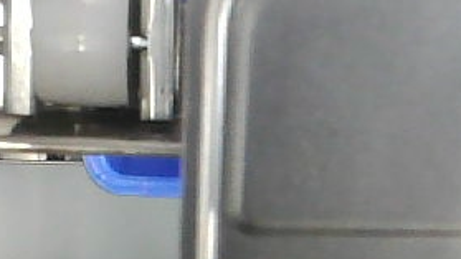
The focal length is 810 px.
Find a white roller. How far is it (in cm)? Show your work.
Location: (80, 37)
Edges: (32, 39), (127, 40)
Size in the image = sqrt((127 - 32)^2 + (40 - 39)^2) = 95 px
True size ≈ 2.5 cm
Distance from the camera = focal length * true size / size in the image = 810 * 2.5 / 95 = 21.3 cm
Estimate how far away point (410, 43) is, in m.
0.114
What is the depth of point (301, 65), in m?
0.113
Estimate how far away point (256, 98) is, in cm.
11.4
